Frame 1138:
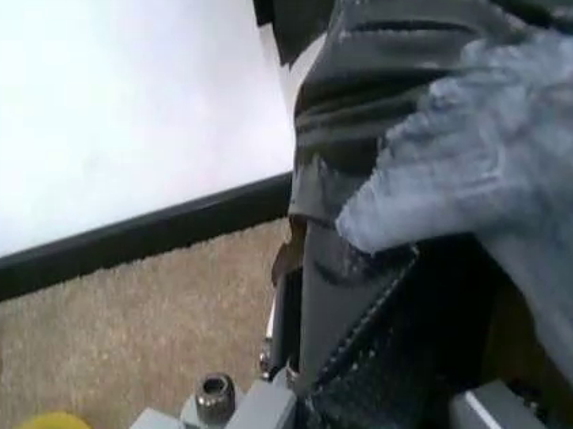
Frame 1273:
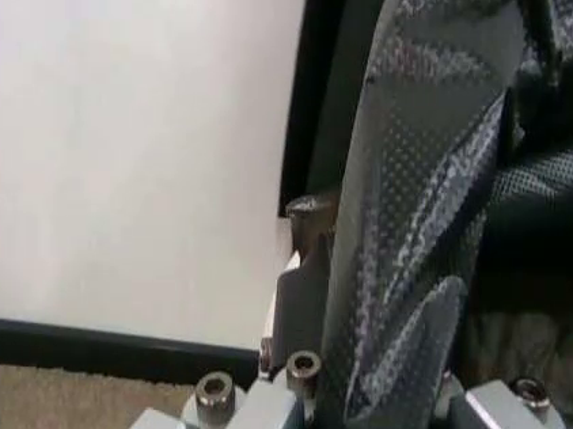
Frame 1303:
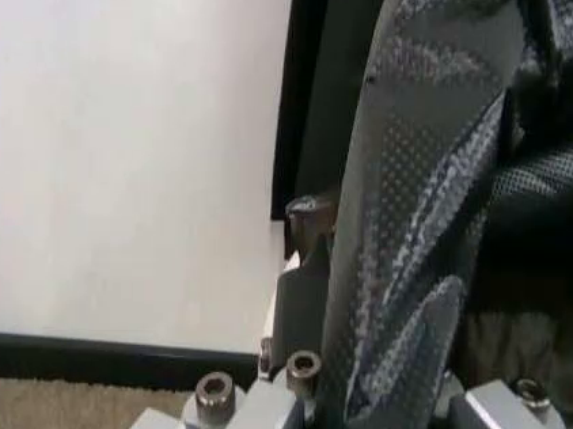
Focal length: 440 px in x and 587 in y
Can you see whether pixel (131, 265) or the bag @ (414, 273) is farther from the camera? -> pixel (131, 265)
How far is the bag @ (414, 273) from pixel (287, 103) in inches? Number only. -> 12.8
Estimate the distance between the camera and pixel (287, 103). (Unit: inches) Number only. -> 15.7
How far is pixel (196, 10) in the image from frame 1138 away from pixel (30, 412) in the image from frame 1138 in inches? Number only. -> 13.7
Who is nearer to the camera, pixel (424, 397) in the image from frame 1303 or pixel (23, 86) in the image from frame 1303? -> pixel (424, 397) in the image from frame 1303
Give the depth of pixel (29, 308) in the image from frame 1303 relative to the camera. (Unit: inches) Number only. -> 18.7
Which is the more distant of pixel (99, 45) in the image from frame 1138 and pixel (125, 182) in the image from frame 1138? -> pixel (125, 182) in the image from frame 1138
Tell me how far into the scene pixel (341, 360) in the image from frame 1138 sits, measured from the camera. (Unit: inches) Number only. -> 3.4
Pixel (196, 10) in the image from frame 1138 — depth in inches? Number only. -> 15.4
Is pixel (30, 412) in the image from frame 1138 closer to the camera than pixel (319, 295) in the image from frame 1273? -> No.
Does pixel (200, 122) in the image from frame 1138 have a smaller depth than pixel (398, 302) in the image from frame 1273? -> No.
